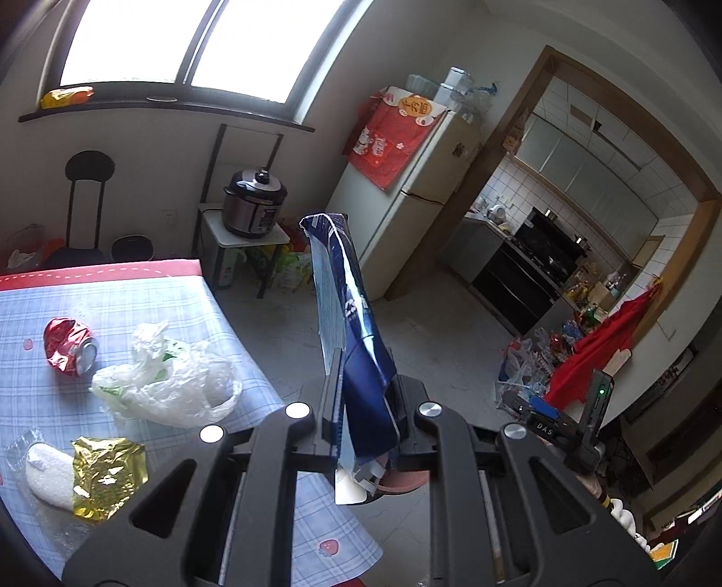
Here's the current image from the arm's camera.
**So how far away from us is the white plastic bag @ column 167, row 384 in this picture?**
roughly 23.5cm

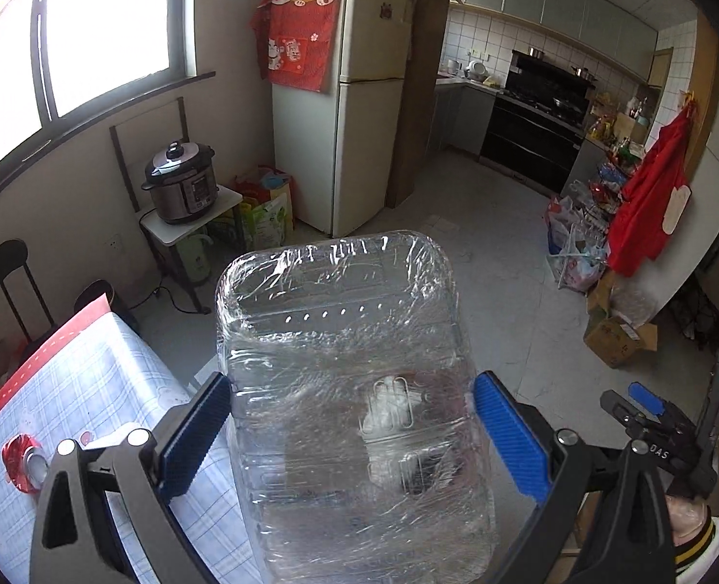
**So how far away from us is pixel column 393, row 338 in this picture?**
roughly 12.7cm

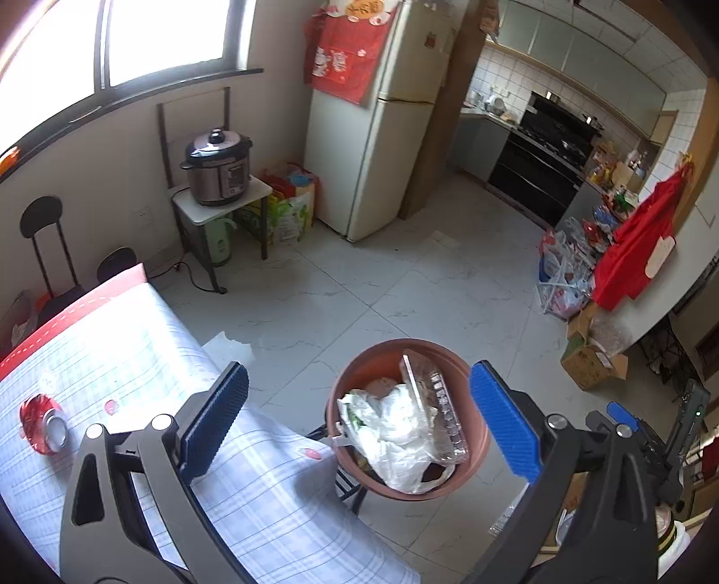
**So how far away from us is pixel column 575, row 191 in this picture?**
roughly 203.3cm

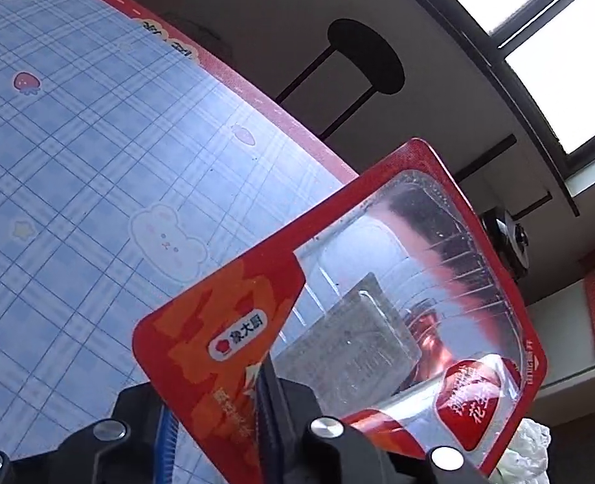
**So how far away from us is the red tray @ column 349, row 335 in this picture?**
roughly 13.4cm

